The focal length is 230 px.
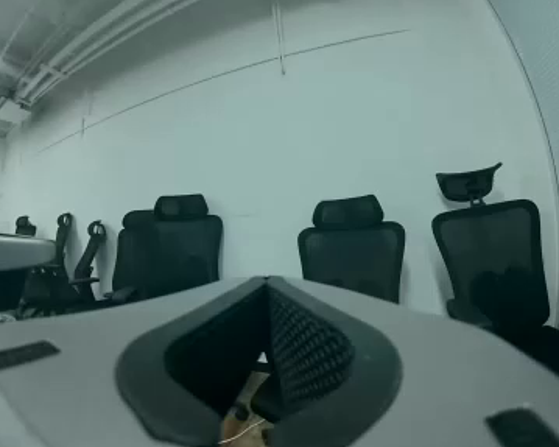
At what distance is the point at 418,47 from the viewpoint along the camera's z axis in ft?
3.473

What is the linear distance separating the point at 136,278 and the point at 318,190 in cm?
132.6

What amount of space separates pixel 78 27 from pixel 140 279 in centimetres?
283.1

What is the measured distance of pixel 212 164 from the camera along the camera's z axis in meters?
1.523

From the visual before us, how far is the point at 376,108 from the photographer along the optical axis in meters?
1.189

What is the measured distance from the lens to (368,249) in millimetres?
1081

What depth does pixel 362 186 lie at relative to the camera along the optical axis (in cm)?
125.3

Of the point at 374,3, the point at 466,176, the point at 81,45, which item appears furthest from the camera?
the point at 81,45

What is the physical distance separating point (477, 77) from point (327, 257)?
1363 millimetres

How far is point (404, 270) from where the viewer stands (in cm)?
121.7

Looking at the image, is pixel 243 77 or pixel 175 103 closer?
pixel 243 77

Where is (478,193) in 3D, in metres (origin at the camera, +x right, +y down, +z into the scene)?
(0.969, -0.095, 0.951)

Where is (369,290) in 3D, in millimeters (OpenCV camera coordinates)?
(392, 303, 1017)

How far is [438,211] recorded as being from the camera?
1.138 m

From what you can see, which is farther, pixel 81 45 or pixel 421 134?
pixel 81 45

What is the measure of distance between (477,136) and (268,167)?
123.8 centimetres

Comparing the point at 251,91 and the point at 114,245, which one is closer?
the point at 251,91

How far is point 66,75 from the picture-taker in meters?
1.714

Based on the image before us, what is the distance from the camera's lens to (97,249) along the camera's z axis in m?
1.819

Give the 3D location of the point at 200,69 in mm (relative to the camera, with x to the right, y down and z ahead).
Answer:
(-638, -1192, 1529)

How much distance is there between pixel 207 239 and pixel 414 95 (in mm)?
1516

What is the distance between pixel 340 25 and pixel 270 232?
146.0cm

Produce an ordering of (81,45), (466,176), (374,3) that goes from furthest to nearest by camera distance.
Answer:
(81,45) → (374,3) → (466,176)
